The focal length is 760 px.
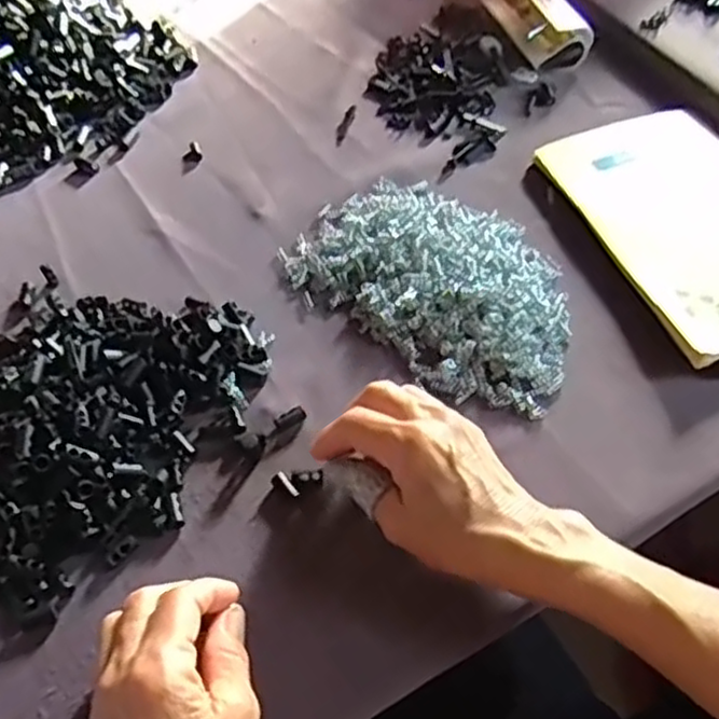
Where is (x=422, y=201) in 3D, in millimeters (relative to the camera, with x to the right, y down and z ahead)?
(43, -108, 538)

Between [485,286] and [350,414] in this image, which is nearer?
[350,414]

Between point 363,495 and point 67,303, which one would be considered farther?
point 67,303

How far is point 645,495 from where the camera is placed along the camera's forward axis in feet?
1.35

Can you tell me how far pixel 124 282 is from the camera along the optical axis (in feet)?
1.69

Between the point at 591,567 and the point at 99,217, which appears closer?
the point at 591,567

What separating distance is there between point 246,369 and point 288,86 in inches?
11.43

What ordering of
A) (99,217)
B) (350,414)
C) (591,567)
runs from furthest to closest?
(99,217)
(350,414)
(591,567)

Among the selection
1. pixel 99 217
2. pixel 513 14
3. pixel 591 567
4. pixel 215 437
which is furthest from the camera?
pixel 513 14

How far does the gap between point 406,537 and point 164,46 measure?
1.647ft

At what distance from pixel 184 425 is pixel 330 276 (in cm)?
13.9

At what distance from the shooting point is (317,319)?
1.621 feet

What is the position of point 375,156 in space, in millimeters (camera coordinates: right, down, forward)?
(13, -151, 593)

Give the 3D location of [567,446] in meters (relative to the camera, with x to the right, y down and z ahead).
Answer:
(0.119, 0.050, 0.430)

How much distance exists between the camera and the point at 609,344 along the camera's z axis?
0.47 m

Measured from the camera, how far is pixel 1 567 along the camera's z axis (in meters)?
0.38

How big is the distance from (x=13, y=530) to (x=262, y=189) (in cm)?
29.9

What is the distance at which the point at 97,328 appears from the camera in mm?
474

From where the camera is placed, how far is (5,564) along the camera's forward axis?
15.16 inches

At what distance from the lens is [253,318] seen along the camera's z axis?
1.619 feet

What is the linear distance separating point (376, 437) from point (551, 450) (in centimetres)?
12.5

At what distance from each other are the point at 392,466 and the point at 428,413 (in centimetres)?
3.3

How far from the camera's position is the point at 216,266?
0.52 metres
